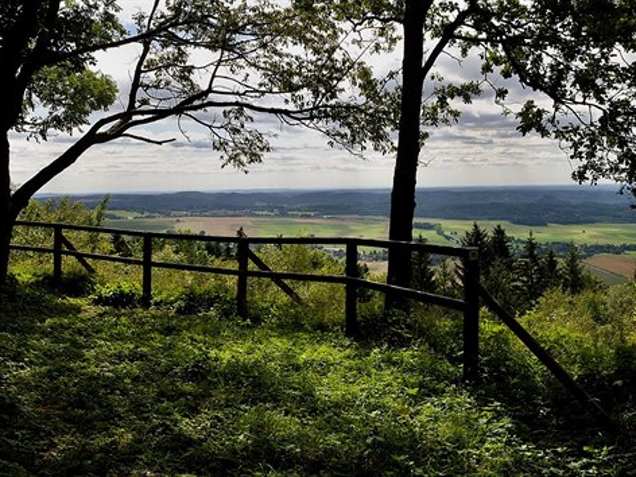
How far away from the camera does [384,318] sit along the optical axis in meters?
9.32

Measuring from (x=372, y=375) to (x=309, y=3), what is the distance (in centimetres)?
899

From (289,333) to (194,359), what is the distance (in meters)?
2.12

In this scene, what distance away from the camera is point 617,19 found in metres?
10.8

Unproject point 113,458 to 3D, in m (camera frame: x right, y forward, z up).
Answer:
(-1.68, 4.82, -1.81)

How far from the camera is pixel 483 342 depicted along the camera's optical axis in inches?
303

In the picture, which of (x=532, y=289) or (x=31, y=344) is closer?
(x=31, y=344)

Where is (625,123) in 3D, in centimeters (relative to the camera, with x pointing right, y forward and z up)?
(585, 1131, 219)

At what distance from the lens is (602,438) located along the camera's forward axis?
5.45 metres

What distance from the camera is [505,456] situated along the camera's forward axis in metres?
5.05

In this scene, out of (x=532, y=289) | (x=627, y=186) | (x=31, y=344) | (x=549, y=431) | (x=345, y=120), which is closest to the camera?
(x=549, y=431)

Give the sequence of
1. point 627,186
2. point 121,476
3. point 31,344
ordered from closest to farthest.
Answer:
point 121,476 < point 31,344 < point 627,186

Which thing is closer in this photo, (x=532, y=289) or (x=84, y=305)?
(x=84, y=305)

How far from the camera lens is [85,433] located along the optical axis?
5.31 m

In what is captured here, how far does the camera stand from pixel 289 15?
13.2 metres

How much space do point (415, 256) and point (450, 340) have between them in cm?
4145

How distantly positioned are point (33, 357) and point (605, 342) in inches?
292

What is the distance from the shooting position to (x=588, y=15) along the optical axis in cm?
1082

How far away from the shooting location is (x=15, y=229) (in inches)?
1345

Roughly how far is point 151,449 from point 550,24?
1079 centimetres

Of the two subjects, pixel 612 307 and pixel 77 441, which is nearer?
pixel 77 441

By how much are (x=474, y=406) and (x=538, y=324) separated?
4.25m

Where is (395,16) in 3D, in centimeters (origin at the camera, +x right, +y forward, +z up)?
(175, 1338, 501)
